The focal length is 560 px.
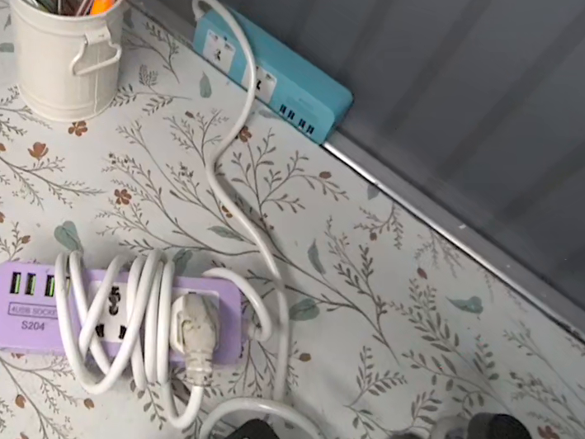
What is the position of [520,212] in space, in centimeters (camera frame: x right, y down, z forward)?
(17.3, -1.0, 51.1)

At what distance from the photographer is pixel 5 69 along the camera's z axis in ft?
1.463

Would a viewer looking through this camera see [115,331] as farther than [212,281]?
No

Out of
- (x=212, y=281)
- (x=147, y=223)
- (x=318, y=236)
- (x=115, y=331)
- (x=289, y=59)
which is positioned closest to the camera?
(x=115, y=331)

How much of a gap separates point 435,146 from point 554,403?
0.191 m

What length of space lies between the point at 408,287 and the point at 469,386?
0.238 ft

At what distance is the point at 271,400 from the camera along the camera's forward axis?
393 mm

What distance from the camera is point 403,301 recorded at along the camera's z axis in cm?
46.8

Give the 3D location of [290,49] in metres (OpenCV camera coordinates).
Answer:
(-0.005, -0.146, 0.510)

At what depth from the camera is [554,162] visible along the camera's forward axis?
0.466m

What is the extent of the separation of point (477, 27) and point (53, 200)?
333mm

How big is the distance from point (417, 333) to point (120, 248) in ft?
0.749

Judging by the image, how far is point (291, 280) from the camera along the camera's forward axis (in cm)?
44.4

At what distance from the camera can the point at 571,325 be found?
1.658 feet

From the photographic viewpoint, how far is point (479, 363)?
1.525ft

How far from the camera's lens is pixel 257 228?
44.9cm

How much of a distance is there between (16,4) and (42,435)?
10.67 inches

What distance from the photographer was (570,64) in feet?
1.355

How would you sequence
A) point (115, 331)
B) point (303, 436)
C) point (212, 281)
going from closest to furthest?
1. point (115, 331)
2. point (212, 281)
3. point (303, 436)

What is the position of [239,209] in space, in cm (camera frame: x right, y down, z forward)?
(-4.6, -0.9, 45.9)

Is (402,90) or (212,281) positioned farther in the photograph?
(402,90)

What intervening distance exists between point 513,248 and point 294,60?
0.777 feet

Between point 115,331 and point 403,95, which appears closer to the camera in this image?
point 115,331
